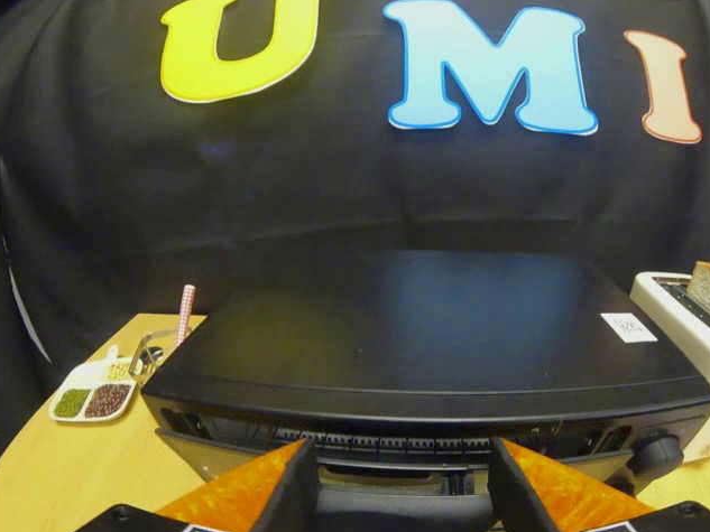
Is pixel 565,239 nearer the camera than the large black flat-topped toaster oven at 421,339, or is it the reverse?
The large black flat-topped toaster oven at 421,339

